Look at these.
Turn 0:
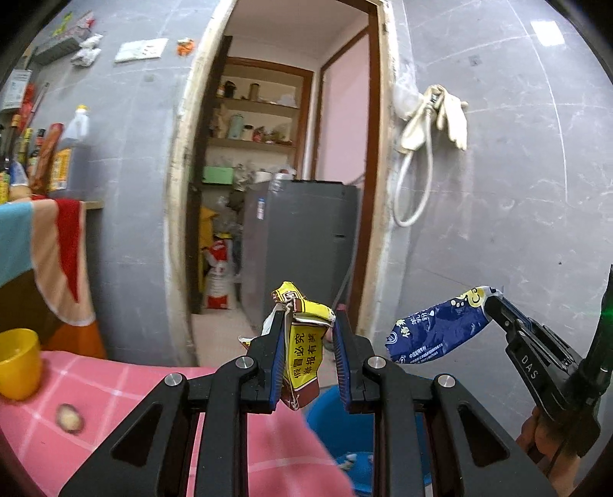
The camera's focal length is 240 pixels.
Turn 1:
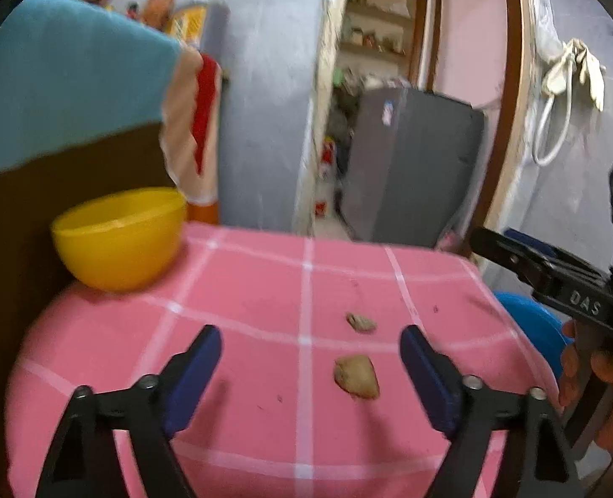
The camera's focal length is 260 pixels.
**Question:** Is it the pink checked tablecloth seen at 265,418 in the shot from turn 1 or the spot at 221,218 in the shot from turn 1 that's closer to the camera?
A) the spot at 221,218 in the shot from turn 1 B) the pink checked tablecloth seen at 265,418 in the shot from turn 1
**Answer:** B

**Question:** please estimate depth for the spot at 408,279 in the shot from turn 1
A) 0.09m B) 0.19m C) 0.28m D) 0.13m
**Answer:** C

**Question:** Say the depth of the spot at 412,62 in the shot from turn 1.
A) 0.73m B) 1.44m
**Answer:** B

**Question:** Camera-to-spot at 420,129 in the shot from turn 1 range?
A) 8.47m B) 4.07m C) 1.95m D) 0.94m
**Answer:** D

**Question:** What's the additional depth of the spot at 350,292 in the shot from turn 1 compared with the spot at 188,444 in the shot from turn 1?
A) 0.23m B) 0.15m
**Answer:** B

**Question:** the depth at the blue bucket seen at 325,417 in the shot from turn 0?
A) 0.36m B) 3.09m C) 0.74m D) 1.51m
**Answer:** A

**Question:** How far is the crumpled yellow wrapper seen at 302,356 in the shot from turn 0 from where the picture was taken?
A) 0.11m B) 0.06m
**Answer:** A

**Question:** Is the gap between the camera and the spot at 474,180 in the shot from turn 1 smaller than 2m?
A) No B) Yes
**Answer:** B

